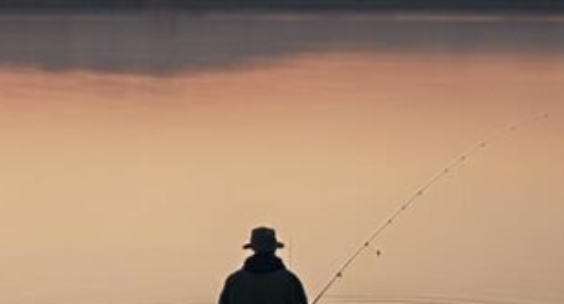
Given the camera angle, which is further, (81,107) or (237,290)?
(81,107)

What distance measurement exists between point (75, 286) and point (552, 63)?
54.2 metres

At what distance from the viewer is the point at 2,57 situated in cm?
7822

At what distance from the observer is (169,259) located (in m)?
25.0

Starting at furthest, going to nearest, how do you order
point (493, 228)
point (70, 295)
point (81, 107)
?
point (81, 107)
point (493, 228)
point (70, 295)

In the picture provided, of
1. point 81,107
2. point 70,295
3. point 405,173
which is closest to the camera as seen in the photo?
point 70,295

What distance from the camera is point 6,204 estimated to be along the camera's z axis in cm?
3035

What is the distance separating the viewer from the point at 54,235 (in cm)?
2718

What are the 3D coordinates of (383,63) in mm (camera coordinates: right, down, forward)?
(3024, -2645, 75024)

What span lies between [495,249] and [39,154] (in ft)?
43.1

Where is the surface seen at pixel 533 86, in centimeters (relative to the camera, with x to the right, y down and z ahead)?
(606, -157, 6085)

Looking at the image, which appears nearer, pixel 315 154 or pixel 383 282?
pixel 383 282

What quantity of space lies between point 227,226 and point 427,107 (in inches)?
924

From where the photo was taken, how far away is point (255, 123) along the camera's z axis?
4559cm

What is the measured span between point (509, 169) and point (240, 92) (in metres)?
21.1

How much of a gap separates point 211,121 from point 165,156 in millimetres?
8441

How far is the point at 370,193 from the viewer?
32.1 metres

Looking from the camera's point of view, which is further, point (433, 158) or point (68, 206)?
point (433, 158)

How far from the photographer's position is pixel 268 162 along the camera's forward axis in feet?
121

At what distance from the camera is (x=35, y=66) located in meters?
70.3

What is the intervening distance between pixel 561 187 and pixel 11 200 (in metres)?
7.44

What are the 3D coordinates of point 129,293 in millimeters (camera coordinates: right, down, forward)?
(-1375, 1277, 22564)

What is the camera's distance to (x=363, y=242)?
86.7ft
